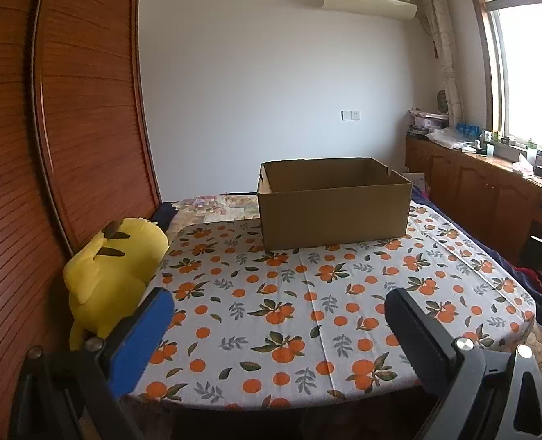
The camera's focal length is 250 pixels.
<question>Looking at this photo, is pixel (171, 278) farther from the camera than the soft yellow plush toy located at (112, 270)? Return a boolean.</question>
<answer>False</answer>
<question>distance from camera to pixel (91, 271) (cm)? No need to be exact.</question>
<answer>51 centimetres.</answer>
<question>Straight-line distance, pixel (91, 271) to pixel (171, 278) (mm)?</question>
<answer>279 millimetres.</answer>
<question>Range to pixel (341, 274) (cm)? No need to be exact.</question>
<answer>41 centimetres.</answer>
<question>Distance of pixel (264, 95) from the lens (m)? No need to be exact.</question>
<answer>1.97 metres.</answer>
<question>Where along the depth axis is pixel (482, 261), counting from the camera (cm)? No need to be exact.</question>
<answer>36 centimetres.</answer>
